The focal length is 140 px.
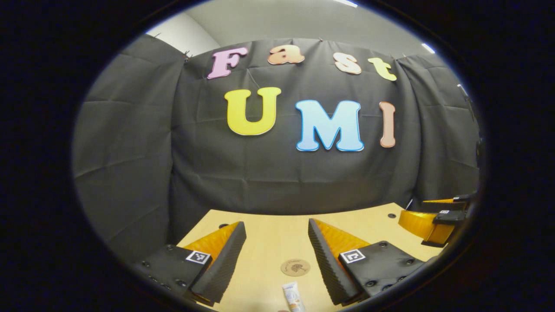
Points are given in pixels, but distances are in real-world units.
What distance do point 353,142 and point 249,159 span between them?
0.613m

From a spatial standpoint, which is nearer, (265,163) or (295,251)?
(295,251)

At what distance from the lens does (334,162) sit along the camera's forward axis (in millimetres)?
735

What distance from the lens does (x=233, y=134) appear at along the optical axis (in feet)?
2.554

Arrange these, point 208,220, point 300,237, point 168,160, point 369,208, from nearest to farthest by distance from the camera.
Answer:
1. point 300,237
2. point 208,220
3. point 369,208
4. point 168,160

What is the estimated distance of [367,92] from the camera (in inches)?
27.81

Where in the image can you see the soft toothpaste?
[292, 297]

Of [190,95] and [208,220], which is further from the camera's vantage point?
[190,95]

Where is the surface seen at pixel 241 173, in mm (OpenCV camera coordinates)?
(-210, 100, 776)

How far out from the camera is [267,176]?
771 mm

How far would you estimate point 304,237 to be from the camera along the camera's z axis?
19.96 inches

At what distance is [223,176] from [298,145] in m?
0.486

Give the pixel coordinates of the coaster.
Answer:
[295, 267]

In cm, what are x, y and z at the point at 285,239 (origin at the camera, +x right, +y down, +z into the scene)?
(3.5, 39.2, 49.0)

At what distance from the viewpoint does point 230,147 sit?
77.9 centimetres

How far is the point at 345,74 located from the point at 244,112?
2.513 feet

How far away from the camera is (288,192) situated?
765mm

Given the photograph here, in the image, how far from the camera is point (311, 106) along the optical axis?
74.5cm

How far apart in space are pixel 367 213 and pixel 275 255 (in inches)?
22.94
